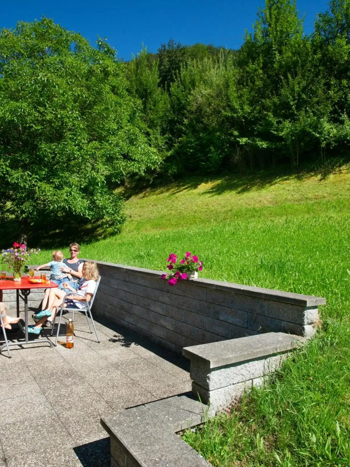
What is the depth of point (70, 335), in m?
5.039
